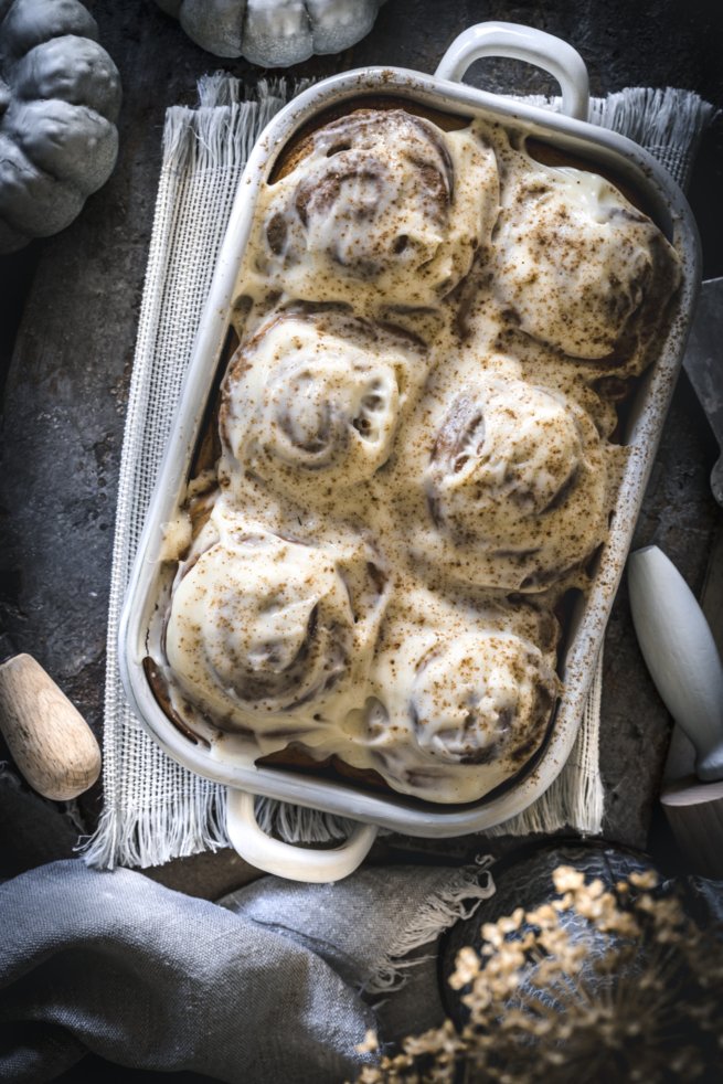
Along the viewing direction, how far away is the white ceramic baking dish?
I'd say 64.5 centimetres.
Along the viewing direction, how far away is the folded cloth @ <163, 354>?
I'd say 70.3 centimetres.
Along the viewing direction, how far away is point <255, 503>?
I'd say 63.8 centimetres.
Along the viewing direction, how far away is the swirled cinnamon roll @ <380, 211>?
I'd say 61.6 centimetres.
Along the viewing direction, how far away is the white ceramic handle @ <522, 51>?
I'd say 63.1 centimetres.
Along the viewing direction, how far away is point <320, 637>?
I'd say 62.3 centimetres.
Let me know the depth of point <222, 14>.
Close to 66.6 centimetres.
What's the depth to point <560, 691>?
It's roughly 65.3 centimetres from the lens.
